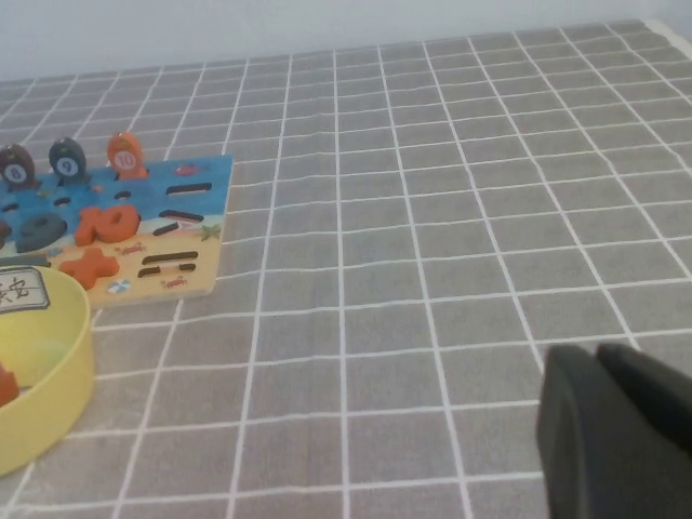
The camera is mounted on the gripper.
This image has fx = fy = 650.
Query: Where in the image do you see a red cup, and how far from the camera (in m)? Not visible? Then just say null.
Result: null
Query: Find any board and give the pixel. Not visible? Then just say null.
Result: (194, 173)
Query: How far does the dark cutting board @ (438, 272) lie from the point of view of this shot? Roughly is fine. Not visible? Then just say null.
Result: null
Query: the depth at pixel (370, 214)? Roughly is fine.
Result: About 0.44 metres.
